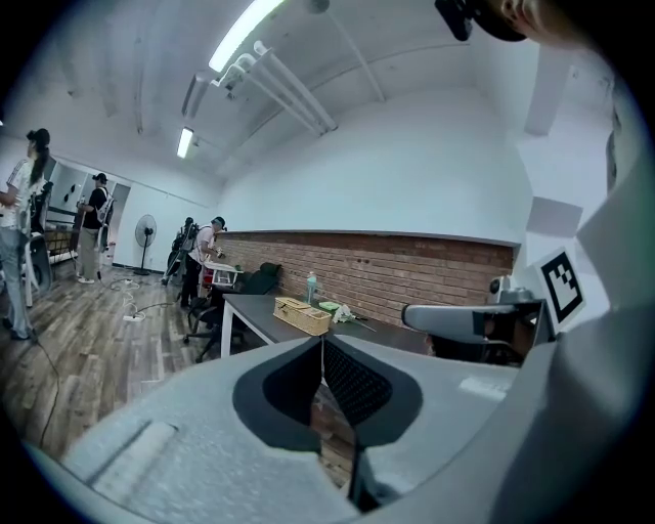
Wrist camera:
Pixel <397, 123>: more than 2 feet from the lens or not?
yes
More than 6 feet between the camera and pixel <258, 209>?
yes
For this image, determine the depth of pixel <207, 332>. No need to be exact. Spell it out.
four feet
